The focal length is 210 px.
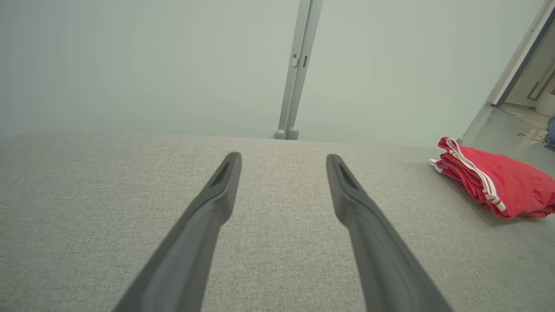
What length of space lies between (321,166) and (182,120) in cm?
49.4

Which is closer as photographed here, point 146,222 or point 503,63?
point 146,222

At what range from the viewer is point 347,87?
75.4 centimetres

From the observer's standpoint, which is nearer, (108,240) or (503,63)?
(108,240)

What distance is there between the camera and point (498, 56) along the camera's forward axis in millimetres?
843

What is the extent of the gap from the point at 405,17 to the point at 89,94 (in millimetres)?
986

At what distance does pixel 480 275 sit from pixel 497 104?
423.8 cm

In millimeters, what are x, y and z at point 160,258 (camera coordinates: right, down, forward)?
(-32, 30, 56)

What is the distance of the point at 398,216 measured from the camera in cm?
28.9

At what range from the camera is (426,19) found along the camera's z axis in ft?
2.274

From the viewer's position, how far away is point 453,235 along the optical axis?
0.919 feet

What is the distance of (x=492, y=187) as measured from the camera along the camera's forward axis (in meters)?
0.316

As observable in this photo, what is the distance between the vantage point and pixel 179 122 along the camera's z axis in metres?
0.664

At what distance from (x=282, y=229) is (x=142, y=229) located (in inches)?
5.87

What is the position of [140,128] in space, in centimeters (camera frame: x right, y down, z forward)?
(-42.8, -6.2, 64.4)

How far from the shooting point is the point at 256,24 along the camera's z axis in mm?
577

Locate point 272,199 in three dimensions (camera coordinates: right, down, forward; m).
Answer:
(-0.008, 0.067, 0.280)

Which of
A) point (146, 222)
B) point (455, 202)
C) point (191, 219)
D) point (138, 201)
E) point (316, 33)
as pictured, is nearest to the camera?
point (191, 219)

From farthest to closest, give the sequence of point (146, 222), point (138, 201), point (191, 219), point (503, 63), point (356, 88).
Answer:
point (503, 63) > point (356, 88) > point (138, 201) > point (146, 222) > point (191, 219)

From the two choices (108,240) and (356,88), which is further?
(356,88)

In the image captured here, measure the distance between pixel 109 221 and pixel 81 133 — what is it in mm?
236

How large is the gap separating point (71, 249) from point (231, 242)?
147mm

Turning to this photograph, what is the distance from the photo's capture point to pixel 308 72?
694 millimetres
